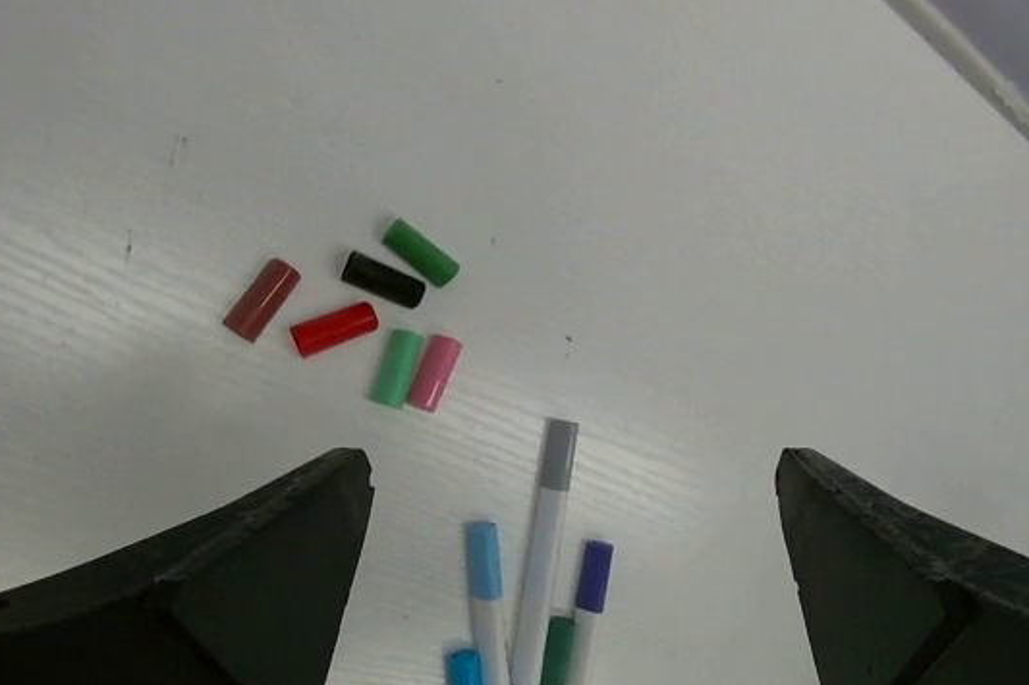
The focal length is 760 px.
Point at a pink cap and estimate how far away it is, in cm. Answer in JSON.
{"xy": [444, 350], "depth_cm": 30.2}
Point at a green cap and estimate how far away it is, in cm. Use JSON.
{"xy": [555, 668], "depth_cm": 32.8}
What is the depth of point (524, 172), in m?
0.325
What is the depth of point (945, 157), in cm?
46.6
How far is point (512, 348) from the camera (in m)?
0.324
